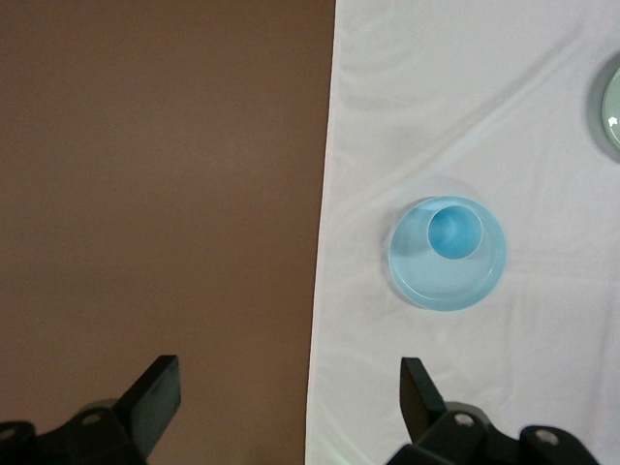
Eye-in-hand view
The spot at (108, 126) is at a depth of 60.2 centimeters.
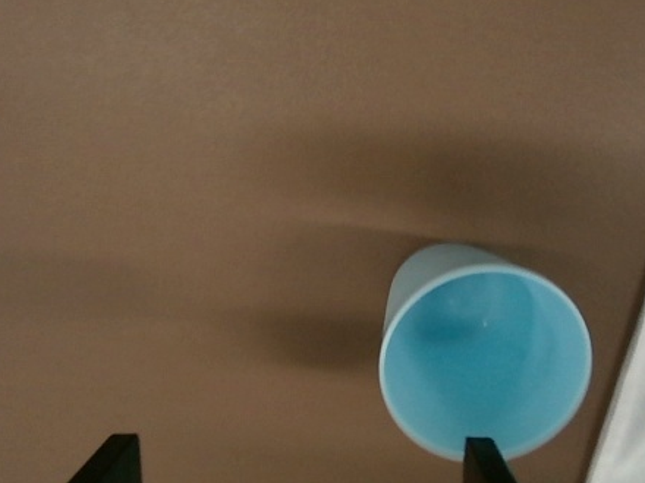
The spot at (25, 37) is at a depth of 26.1 centimeters.
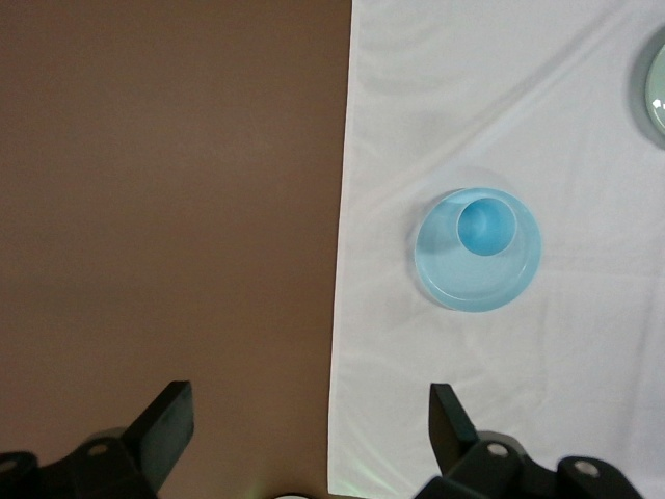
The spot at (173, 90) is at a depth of 57.2 centimeters.
